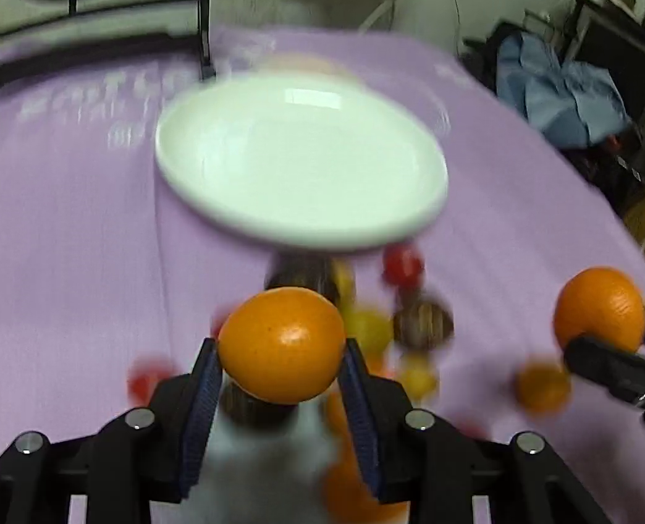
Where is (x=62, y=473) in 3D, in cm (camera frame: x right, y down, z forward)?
(-5.2, 4.5, 5.6)

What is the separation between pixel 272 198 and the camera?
293 millimetres

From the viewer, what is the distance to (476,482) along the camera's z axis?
6.6 cm

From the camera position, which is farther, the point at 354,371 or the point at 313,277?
the point at 313,277

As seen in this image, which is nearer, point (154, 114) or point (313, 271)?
point (313, 271)

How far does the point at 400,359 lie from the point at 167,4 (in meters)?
0.463

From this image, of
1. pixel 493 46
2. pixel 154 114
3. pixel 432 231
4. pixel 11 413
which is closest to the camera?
pixel 11 413

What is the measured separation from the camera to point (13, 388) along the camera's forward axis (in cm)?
15.7

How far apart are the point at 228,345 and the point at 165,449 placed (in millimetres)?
41

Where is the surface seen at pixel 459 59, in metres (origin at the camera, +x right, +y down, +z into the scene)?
(0.548, -0.763, 1.240)

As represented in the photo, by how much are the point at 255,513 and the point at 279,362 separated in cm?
11.3

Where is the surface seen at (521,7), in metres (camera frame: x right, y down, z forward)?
(0.810, -0.964, 1.079)

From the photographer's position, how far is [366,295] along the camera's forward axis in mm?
257

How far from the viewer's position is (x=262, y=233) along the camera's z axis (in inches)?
9.55

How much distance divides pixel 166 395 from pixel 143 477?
27mm

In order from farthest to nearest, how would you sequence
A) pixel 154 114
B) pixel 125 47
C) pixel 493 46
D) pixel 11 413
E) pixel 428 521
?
pixel 493 46
pixel 125 47
pixel 154 114
pixel 11 413
pixel 428 521

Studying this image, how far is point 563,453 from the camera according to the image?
0.194 meters

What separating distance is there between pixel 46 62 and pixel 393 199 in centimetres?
46.6

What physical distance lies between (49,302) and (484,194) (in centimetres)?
38.2

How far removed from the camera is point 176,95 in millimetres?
378

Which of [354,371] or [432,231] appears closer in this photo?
[354,371]

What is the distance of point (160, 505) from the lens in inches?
5.74

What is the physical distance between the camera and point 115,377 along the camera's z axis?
7.19 inches
